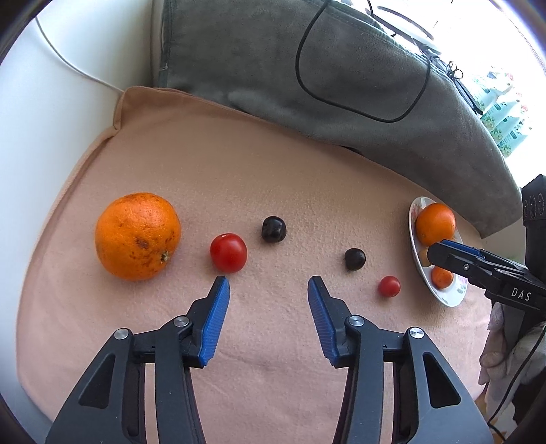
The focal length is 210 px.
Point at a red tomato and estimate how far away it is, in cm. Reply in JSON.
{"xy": [228, 248], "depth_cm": 16.5}
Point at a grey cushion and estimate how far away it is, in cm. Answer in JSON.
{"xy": [230, 53], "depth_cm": 19.4}
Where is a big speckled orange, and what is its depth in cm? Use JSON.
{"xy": [139, 230], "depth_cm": 11.7}
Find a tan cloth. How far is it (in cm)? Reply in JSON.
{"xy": [228, 170], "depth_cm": 22.5}
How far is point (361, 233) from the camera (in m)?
0.237
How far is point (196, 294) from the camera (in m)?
0.163
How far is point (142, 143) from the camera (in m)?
0.210
